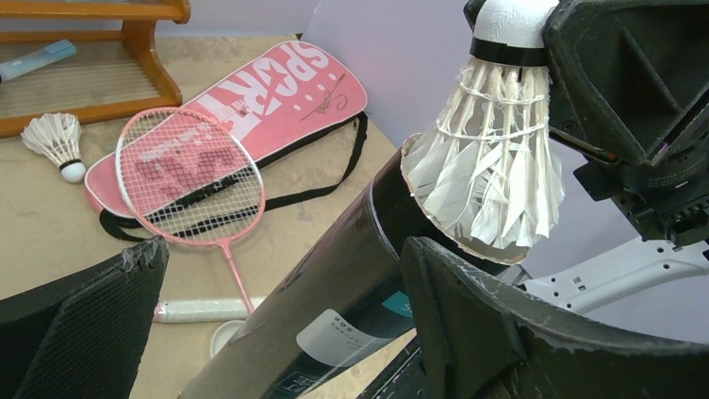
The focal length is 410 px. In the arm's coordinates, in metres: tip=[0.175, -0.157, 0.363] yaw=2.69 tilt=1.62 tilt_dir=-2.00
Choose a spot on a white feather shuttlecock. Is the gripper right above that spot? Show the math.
White feather shuttlecock: at (483, 163)
Going straight down, the gripper lands: below the image
Error right in the image ~ 0.048 m
Error up in the image ~ 0.014 m
Image right, in the arm's axes = (cos(yaw), sin(yaw)) = (cos(2.69), sin(2.69)) = (-0.900, 0.436)
Image up, in the arm's axes = (-sin(yaw), cos(yaw)) = (-0.436, -0.900)
Move = error right * image right + error up * image up = 0.048 * (-0.900, 0.436) + 0.014 * (-0.436, -0.900) = (-0.049, 0.008) m
Goal = tip + move = (0.175, -0.157) + (-0.049, 0.008) = (0.126, -0.149) m
Distance to move = sqrt((-0.049)**2 + 0.008**2) = 0.050 m
Lined up (within 0.02 m)? 0.050 >= 0.02, so no
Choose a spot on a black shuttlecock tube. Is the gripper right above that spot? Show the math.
Black shuttlecock tube: at (333, 314)
Going straight down, the gripper lands: below the image
Error right in the image ~ 0.047 m
Error up in the image ~ 0.011 m
Image right, in the arm's axes = (cos(yaw), sin(yaw)) = (cos(2.69), sin(2.69)) = (-0.900, 0.436)
Image up, in the arm's axes = (-sin(yaw), cos(yaw)) = (-0.436, -0.900)
Move = error right * image right + error up * image up = 0.047 * (-0.900, 0.436) + 0.011 * (-0.436, -0.900) = (-0.047, 0.011) m
Goal = tip + move = (0.175, -0.157) + (-0.047, 0.011) = (0.128, -0.146) m
Distance to move = sqrt((-0.047)**2 + 0.011**2) = 0.048 m
Lined up (within 0.02 m)? 0.048 >= 0.02, so no
